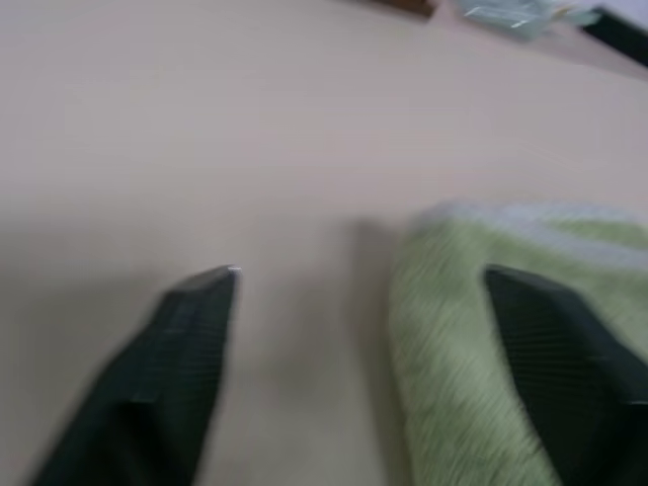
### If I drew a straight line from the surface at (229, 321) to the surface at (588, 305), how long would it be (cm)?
7.6

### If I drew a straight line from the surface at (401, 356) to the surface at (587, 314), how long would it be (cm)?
5.8

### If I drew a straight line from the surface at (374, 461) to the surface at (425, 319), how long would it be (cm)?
4.6

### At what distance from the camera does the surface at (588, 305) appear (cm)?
7.5

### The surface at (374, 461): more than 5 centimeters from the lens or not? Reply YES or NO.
YES.

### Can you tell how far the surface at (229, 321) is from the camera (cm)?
9.5

